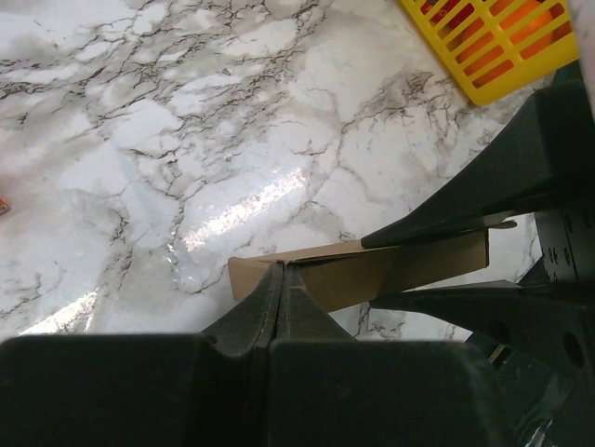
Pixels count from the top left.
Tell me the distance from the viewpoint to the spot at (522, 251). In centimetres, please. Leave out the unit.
34.1

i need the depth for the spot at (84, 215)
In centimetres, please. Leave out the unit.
21.0

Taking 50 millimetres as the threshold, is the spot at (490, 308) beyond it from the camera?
Yes.

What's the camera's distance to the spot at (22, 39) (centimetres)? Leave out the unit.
22.1

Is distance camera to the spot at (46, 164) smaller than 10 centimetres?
No.

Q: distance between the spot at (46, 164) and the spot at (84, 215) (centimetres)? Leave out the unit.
3.7

